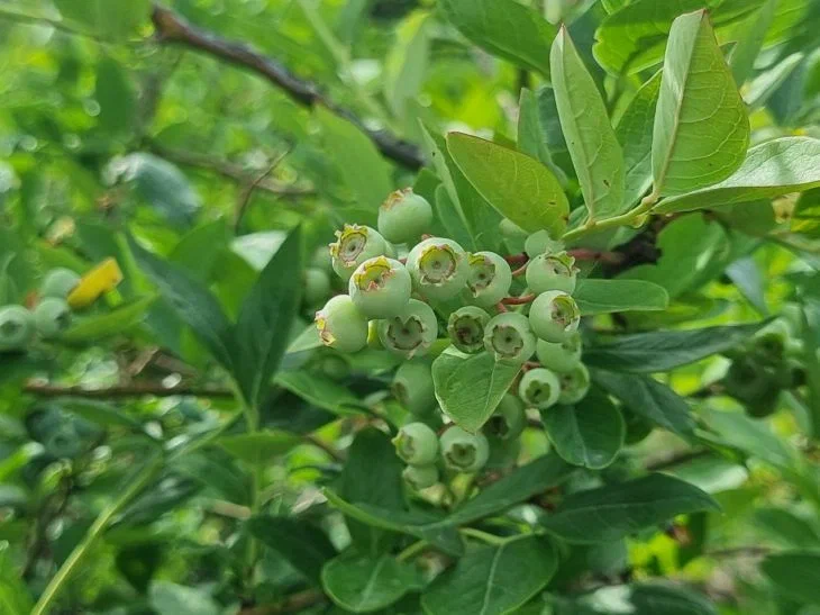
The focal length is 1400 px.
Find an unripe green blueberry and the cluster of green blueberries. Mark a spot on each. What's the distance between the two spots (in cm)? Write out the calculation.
Unripe green blueberry: at (380, 287), depth ≈ 23.8 cm
Cluster of green blueberries: at (470, 324), depth ≈ 24.9 cm
Difference in the image plane ≈ 1.7 cm
Depth difference = 24.9 − 23.8 = 1.1 cm
Straight-line distance = √(difference in the image plane² + depth difference²) = √(1.7² + 1.1²) = 2.0 cm
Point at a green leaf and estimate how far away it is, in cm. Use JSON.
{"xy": [588, 132], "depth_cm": 24.4}
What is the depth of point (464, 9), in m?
0.294
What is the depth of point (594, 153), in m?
0.247
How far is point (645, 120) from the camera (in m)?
0.263
